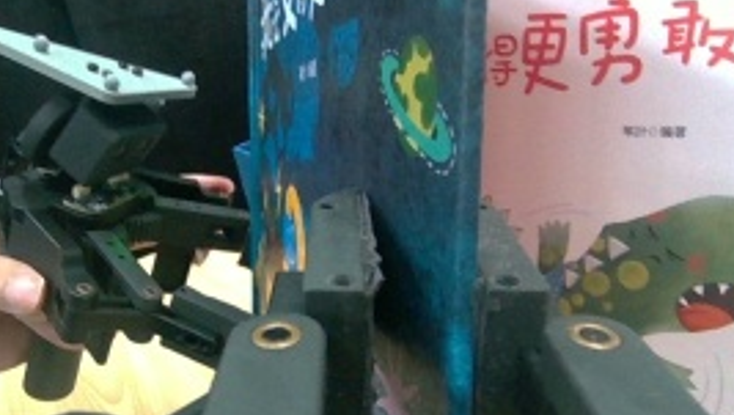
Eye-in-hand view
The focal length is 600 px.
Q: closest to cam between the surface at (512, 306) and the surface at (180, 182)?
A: The surface at (512, 306), I think.
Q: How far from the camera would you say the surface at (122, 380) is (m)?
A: Approximately 0.415 meters.
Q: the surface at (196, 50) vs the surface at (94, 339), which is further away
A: That's the surface at (196, 50).
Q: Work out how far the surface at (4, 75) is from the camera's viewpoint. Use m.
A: Looks like 1.091 meters.
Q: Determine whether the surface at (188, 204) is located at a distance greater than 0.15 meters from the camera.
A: Yes
